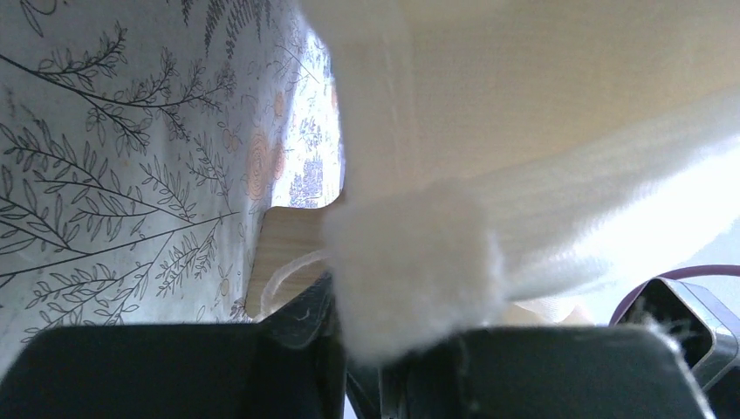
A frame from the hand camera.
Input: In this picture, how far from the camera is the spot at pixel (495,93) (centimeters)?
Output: about 7.7 centimeters
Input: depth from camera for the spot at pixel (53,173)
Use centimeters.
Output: about 9.1 centimeters
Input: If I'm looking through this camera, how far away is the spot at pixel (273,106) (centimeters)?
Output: about 25.2 centimeters
